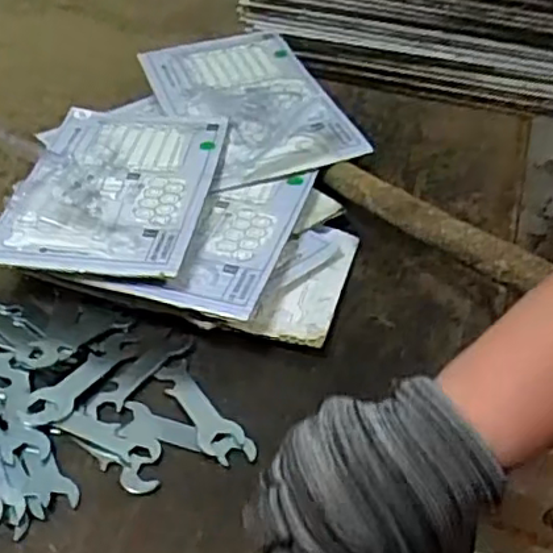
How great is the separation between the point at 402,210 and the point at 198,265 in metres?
0.161

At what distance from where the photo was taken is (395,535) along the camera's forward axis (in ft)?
1.050

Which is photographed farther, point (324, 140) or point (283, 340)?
point (324, 140)

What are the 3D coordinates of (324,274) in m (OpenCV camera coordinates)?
(0.036, -0.001, 0.577)

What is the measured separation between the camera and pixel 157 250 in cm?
51.5

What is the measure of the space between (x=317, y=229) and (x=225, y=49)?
277 millimetres

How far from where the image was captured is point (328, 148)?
25.81 inches

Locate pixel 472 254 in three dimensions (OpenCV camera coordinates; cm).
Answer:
(12.8, -1.3, 50.8)

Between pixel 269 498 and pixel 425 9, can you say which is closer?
pixel 269 498

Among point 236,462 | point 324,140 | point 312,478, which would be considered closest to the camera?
point 312,478

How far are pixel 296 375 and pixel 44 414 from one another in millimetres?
172

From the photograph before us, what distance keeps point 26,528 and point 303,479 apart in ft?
0.557

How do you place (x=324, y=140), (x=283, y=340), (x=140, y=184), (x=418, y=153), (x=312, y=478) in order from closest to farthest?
1. (x=312, y=478)
2. (x=283, y=340)
3. (x=140, y=184)
4. (x=324, y=140)
5. (x=418, y=153)

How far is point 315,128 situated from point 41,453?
0.384 m

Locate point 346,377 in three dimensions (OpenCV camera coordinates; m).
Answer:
(0.048, 0.070, 0.513)

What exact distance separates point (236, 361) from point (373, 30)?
452 mm

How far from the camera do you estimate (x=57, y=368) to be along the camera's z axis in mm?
481

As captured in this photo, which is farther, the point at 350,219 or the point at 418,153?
the point at 418,153

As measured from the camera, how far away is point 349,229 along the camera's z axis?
63.6 cm

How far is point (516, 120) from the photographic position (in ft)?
2.652

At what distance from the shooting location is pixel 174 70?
75.2 centimetres

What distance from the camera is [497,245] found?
49.9 centimetres

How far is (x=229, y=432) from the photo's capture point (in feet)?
1.492
